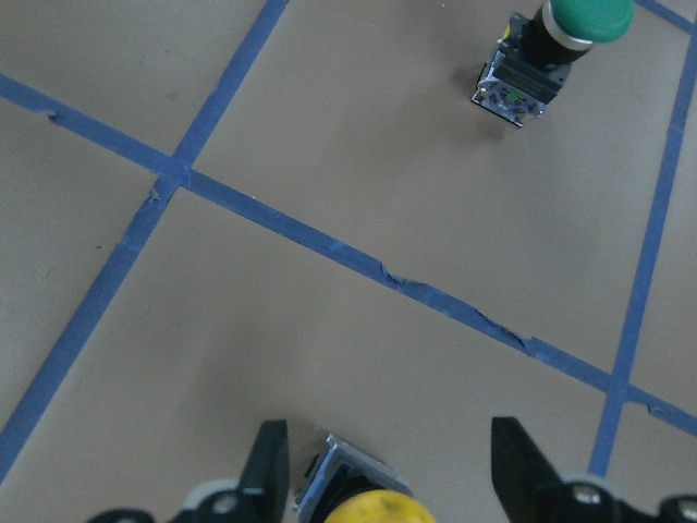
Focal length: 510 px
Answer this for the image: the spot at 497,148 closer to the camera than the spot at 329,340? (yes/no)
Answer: No
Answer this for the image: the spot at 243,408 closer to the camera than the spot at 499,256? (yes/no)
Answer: Yes
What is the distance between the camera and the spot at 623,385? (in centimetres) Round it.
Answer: 25 cm
